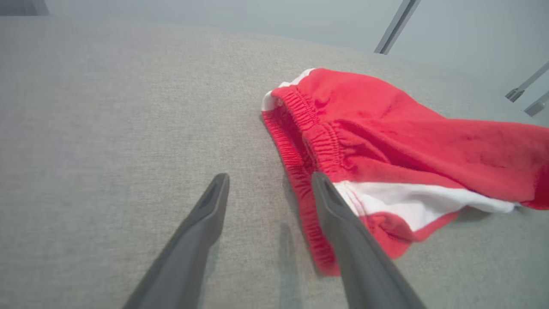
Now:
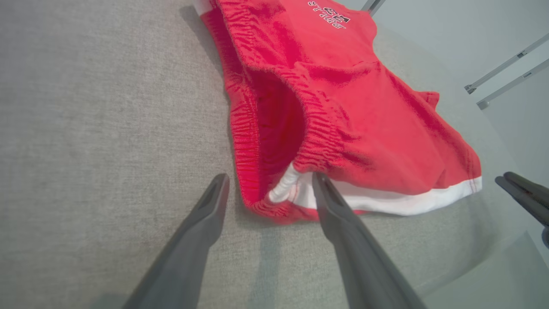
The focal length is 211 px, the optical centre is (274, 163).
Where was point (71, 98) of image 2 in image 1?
[127, 239]
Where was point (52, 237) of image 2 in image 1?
out of view
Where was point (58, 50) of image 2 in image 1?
[113, 189]
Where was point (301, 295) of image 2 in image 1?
out of view
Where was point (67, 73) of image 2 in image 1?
[122, 212]
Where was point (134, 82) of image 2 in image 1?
[179, 206]
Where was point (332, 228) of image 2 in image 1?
on the gripper
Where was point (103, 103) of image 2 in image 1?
[154, 237]
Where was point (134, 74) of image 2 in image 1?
[179, 198]
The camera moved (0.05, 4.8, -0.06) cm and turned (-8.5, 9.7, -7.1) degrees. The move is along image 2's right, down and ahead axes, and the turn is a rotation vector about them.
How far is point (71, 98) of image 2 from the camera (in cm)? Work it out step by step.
In image 1: (127, 239)
Lens distortion: too large to triangulate
Depth ≈ 10.5 cm
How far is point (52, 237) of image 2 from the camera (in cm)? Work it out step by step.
In image 1: out of view, so can't triangulate
Depth ≈ 8.5 cm
